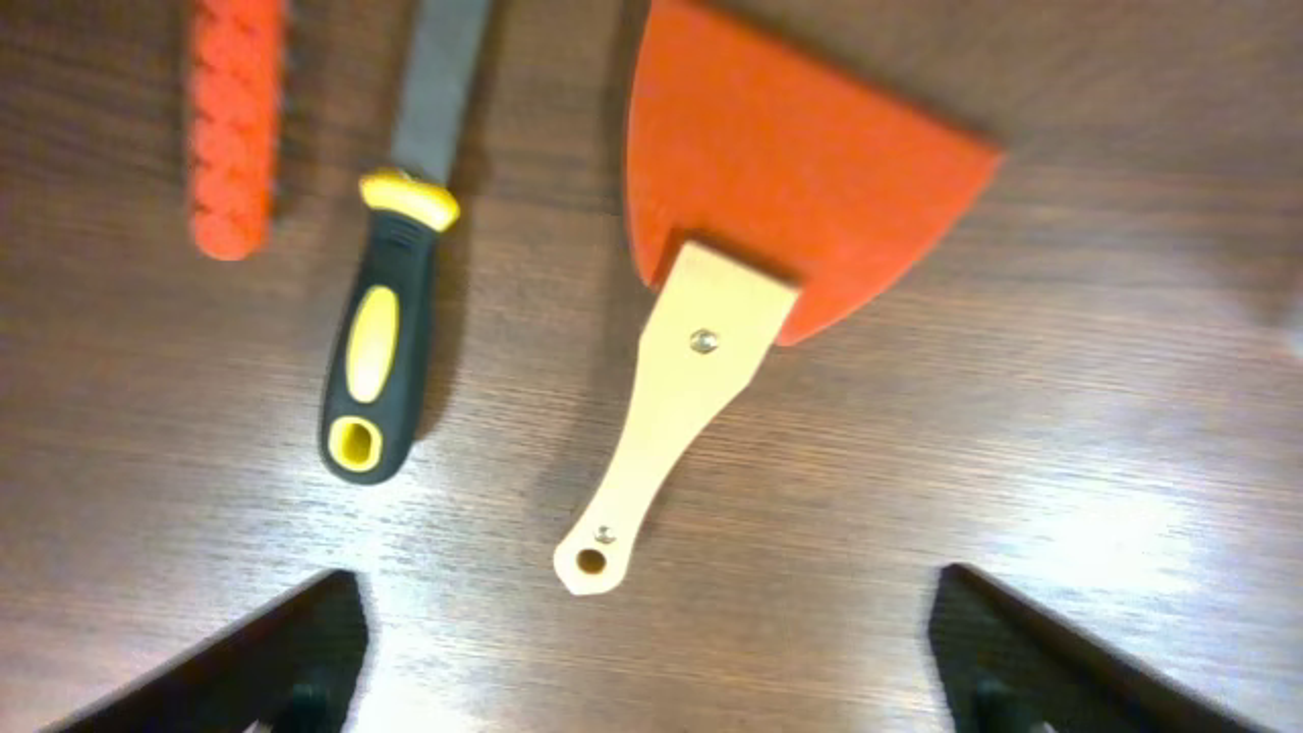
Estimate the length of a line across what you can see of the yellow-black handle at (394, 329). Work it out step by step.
Actual span ≈ 2.5 cm
Opposite edges: (343, 321), (431, 336)
Span in the image = √((431 − 343)² + (336 − 321)²) = 89 px
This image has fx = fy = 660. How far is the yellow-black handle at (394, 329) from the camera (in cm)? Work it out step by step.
Distance = focal length × actual span / span in the image = 660 × 2.5 / 89 = 18.5 cm
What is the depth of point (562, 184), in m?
0.19
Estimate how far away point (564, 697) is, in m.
0.27
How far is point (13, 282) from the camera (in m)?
0.22
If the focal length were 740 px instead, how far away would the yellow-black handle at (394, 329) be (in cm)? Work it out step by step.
Distance = focal length × actual span / span in the image = 740 × 2.5 / 89 = 20.8 cm
